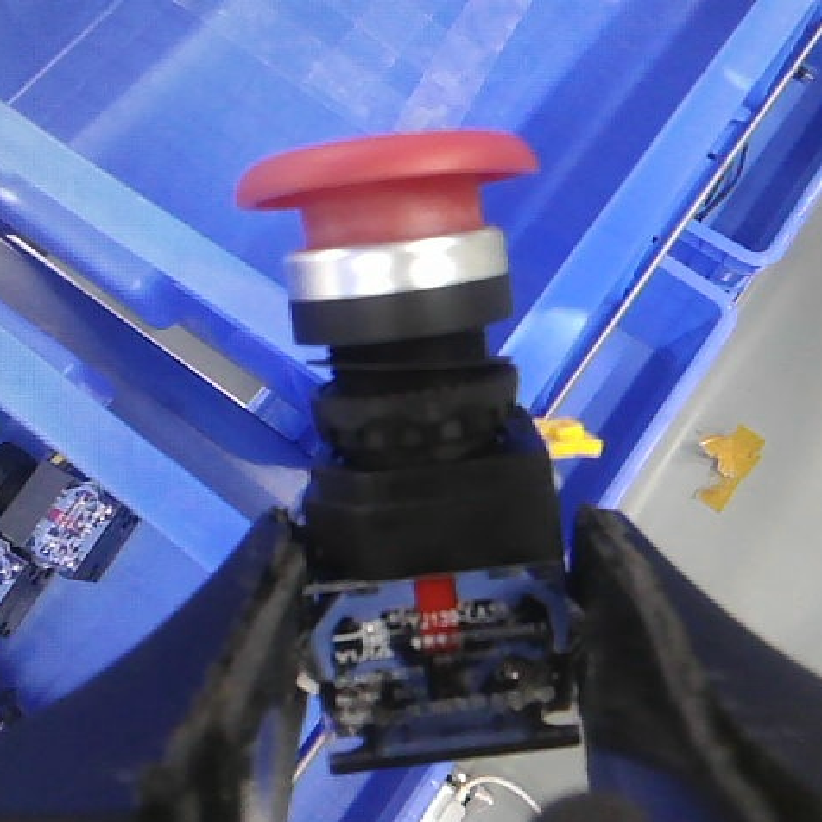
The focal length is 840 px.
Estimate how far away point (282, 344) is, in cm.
22.1
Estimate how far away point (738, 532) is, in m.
1.19
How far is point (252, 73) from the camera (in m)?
0.45
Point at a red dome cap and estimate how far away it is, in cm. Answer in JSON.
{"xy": [408, 185], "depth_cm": 10.6}
